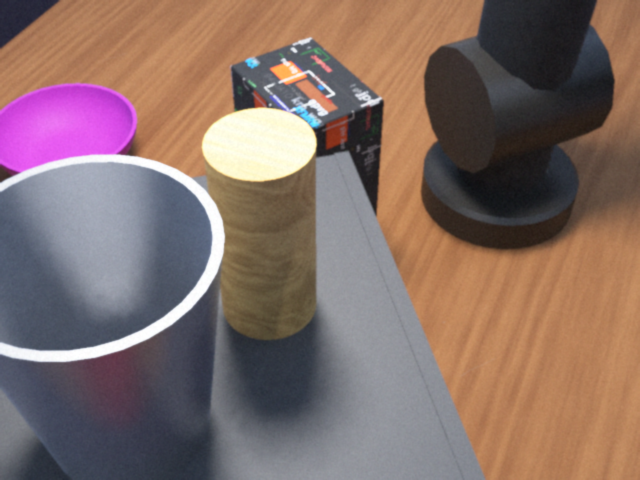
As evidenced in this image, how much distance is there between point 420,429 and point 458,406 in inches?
11.38

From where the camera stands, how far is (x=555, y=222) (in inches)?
27.32

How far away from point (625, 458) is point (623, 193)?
10.38 inches

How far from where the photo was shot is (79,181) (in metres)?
0.286

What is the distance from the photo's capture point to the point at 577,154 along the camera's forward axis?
78.7 cm

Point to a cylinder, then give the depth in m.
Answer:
[265, 219], 0.301 m

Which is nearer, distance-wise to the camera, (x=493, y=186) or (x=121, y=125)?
(x=493, y=186)

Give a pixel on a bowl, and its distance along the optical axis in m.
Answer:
[64,126], 0.804 m

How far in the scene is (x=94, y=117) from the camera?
0.806 metres

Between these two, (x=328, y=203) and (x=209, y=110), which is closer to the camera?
(x=328, y=203)

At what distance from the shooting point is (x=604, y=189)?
2.475ft

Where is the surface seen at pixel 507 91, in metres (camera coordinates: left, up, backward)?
(-0.131, 0.104, -0.609)

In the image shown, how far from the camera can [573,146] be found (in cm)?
79.5

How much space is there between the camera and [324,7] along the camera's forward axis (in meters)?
0.963

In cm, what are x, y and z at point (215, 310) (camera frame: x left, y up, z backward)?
(3.2, -2.1, -26.6)

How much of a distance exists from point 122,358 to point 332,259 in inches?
6.28

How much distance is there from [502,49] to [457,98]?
0.055 metres

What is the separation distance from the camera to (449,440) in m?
0.316

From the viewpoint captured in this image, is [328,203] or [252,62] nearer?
[328,203]
